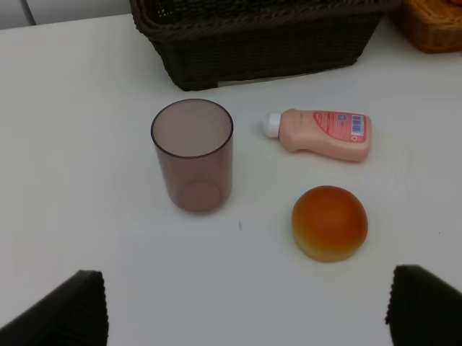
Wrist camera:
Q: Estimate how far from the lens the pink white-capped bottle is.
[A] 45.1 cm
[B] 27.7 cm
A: [A]
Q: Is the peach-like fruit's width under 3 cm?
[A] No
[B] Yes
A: [A]
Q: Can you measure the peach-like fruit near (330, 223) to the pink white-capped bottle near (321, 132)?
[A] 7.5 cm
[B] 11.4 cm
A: [B]
